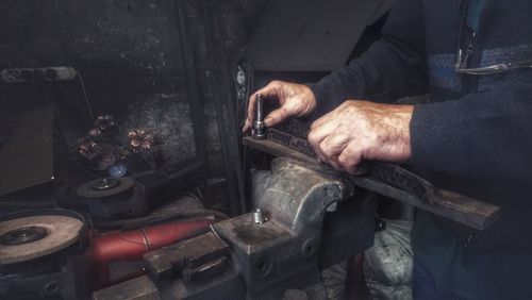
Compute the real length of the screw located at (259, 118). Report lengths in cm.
6.8 centimetres
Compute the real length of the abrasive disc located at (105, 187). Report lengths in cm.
12.4 centimetres
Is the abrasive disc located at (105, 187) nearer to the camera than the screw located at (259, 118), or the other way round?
The screw
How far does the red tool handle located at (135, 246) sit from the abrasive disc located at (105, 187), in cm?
24.9 centimetres
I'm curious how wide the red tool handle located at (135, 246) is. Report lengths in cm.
4.8 centimetres
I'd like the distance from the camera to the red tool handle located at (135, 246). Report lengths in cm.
71.3 centimetres
